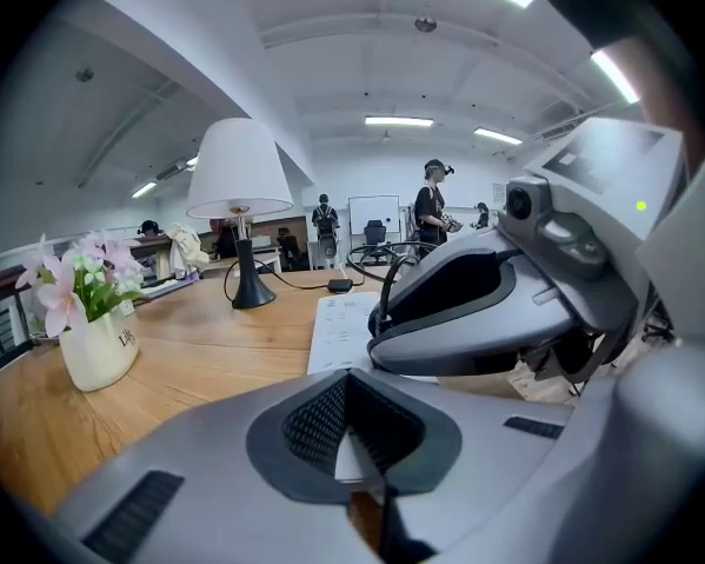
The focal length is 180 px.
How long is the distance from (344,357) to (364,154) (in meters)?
4.680

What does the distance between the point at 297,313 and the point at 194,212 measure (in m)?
0.290

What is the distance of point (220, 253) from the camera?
1764 millimetres

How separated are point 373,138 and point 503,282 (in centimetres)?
480.8

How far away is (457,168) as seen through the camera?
3640 millimetres

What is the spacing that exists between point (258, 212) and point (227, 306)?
218mm

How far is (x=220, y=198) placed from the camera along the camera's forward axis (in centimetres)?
21.6

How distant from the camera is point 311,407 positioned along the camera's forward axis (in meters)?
0.069

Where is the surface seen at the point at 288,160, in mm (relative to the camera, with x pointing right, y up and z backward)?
(-1021, 1959, -2445)

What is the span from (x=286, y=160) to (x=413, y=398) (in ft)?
10.818

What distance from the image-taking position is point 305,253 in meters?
4.130

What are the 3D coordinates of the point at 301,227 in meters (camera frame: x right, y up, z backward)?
(-1.201, 1.289, -4.031)

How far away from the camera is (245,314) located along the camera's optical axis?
0.970 ft

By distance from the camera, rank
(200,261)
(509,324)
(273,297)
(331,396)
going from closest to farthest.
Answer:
1. (509,324)
2. (331,396)
3. (273,297)
4. (200,261)

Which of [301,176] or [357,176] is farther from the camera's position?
[357,176]

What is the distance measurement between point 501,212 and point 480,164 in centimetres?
564.3

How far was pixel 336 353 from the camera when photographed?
0.152 meters

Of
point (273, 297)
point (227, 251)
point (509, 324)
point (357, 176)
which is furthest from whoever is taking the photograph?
point (357, 176)

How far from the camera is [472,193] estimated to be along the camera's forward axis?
12.375ft

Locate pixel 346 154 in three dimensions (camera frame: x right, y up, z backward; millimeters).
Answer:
(-135, 3012, -3674)

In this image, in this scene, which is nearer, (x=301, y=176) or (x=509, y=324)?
(x=509, y=324)

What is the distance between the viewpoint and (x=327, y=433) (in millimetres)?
75

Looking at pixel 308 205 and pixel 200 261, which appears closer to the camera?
pixel 200 261
